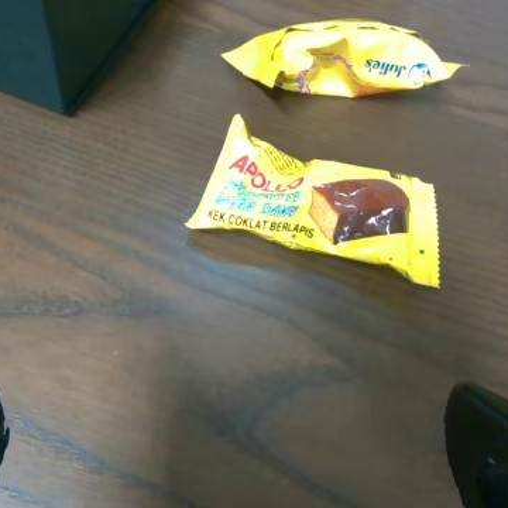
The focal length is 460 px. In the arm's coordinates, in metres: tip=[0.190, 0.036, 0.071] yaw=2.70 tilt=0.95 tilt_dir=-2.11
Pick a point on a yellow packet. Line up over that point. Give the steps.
Yellow packet: pixel (345, 210)
Spot straight below the gripper: (186, 458)
Offset right in the image ≈ 0.061 m
Offset up in the image ≈ 0.095 m
Image right, in the arm's axes = (cos(yaw), sin(yaw)) = (cos(2.70), sin(2.70)) = (-0.904, 0.427)
Image up, in the arm's axes = (-sin(yaw), cos(yaw)) = (-0.427, -0.904)
Move = offset right × image right + offset up × image up = 0.061 × (-0.904, 0.427) + 0.095 × (-0.427, -0.904) = (-0.096, -0.060) m
Goal = tip + move = (0.190, 0.036) + (-0.096, -0.060) = (0.094, -0.024) m
Length of the move = √((-0.096)² + (-0.060)²) = 0.113 m
Lined up already (within 0.02 m)? 0.113 ≥ 0.02, so no
